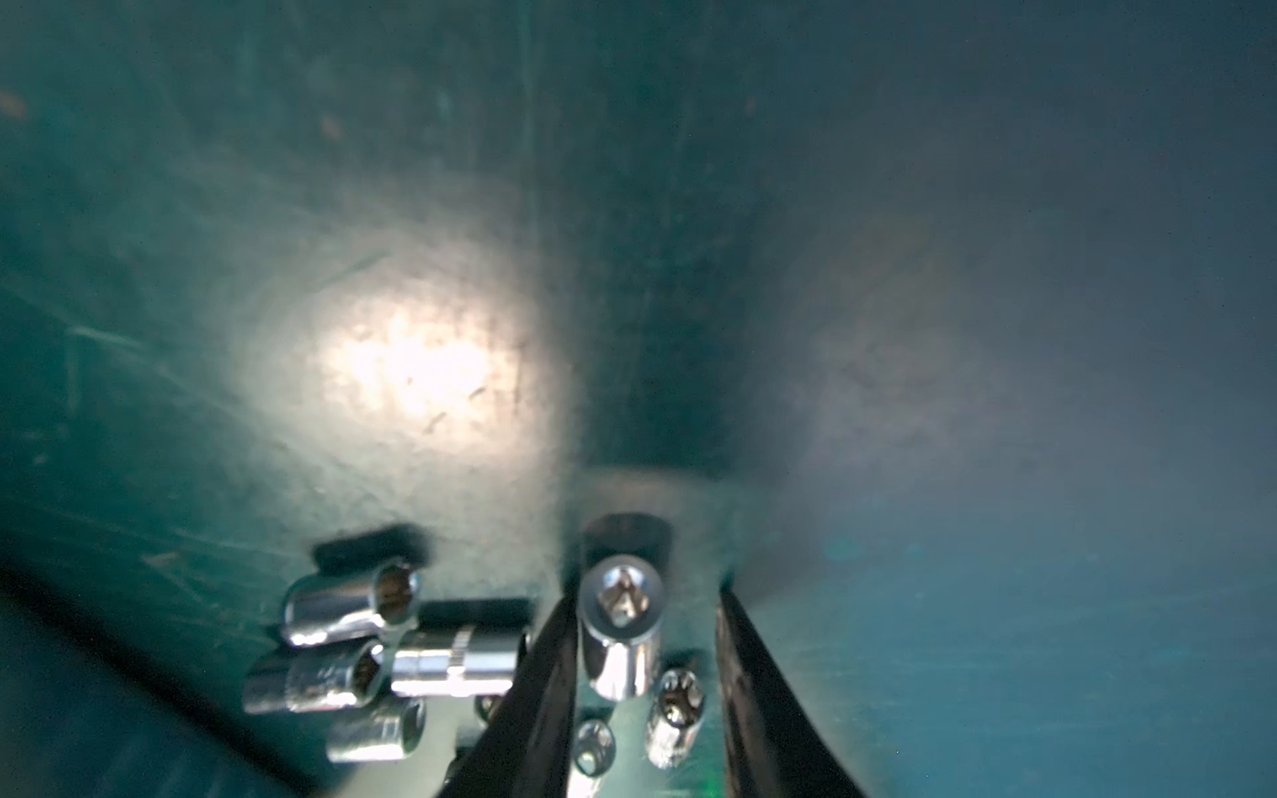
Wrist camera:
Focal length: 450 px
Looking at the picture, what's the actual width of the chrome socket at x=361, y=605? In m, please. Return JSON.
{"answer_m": 0.011}

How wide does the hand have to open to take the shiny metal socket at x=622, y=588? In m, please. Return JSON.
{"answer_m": 0.014}

